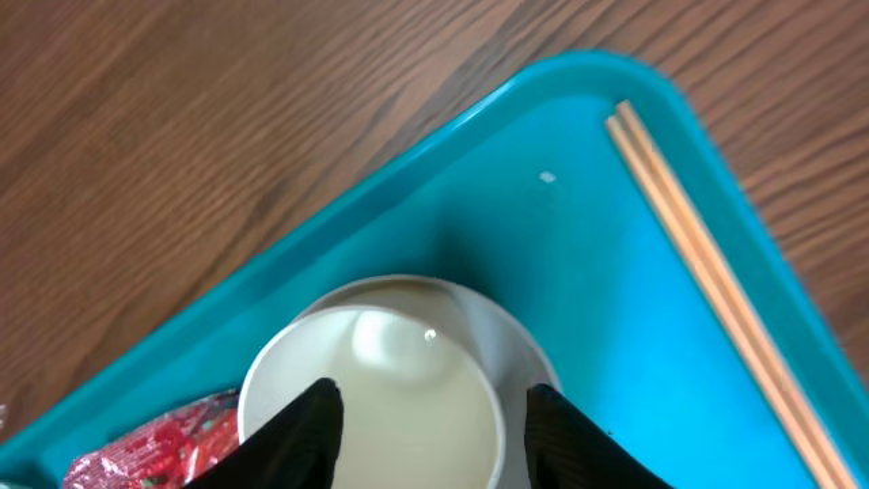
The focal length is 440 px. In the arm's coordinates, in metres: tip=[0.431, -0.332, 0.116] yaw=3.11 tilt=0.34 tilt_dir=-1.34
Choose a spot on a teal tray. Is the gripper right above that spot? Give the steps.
Teal tray: at (505, 211)
Where the gripper would land: (453, 295)
Gap right in the image: about 0.022 m
Gap up in the image: about 0.036 m
Image right, in the arm's axes = (cos(yaw), sin(yaw)) = (cos(3.11), sin(3.11)) = (-1.000, 0.032)
Image up, in the arm's axes = (-sin(yaw), cos(yaw)) = (-0.032, -1.000)
Move = gap right * image right + gap up * image up = 0.022 * (-1.000, 0.032) + 0.036 * (-0.032, -1.000) = (-0.023, -0.035) m
Target = tip + move = (0.431, -0.332) + (-0.023, -0.035) = (0.408, -0.367) m
Distance to move = sqrt((-0.023)^2 + (-0.035)^2) = 0.042 m
Lined up (within 0.02 m)? 0.042 >= 0.02, so no
